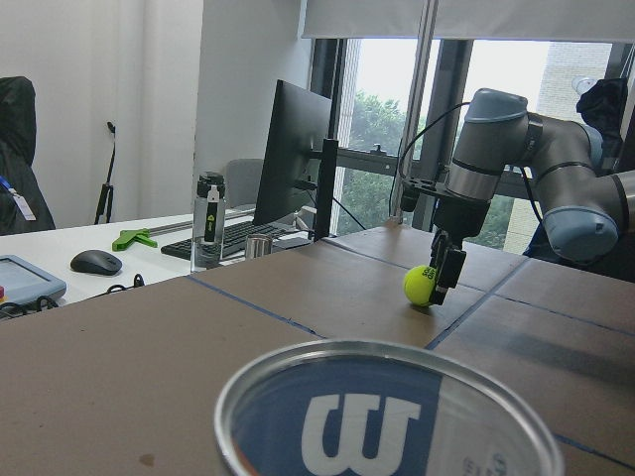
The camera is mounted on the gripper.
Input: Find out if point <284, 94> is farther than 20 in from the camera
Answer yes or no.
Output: Yes
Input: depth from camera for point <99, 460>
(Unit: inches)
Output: 14.1 in or so.
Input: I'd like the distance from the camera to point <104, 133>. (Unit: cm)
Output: That's 269.4 cm.
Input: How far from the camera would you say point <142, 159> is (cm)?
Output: Close to 257.9 cm.
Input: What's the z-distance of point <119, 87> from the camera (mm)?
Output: It's about 2424 mm away.
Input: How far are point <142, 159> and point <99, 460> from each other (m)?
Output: Somewhere around 2.447 m.
